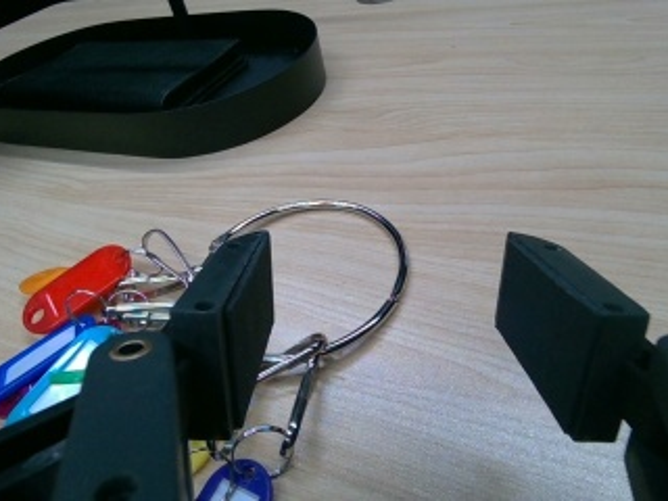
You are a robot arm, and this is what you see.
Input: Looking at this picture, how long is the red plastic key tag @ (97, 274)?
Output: 48 mm.
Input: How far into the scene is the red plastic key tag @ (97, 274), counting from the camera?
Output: 183 mm.
